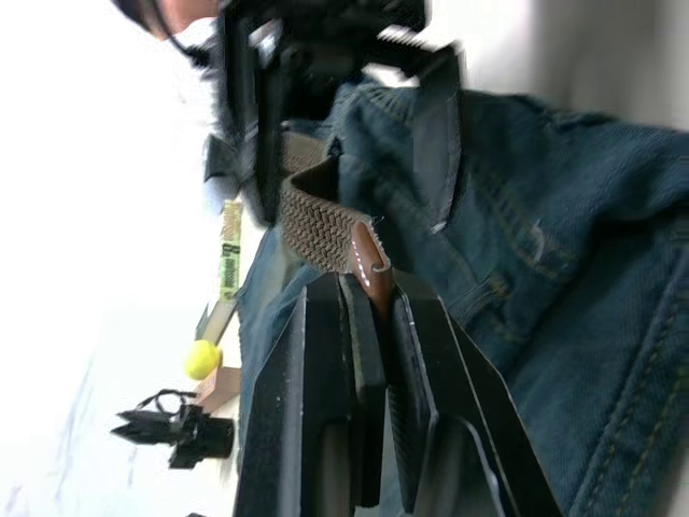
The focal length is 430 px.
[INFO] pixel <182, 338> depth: 76.3cm.
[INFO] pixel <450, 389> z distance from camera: 6.1cm.
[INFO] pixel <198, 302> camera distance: 81.9cm.
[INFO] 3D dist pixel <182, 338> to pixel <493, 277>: 71.0cm.
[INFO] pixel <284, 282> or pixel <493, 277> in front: Pixel <493, 277>.
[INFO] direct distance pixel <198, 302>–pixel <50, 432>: 30.8cm.
